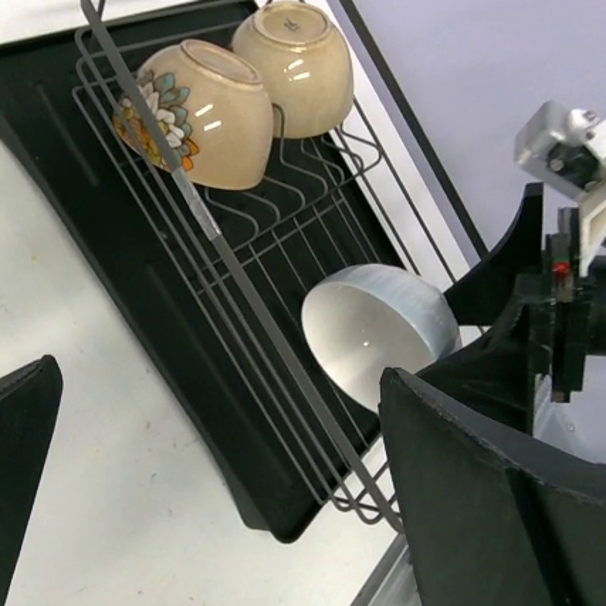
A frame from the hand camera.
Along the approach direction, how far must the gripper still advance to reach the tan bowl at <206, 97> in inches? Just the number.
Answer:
9
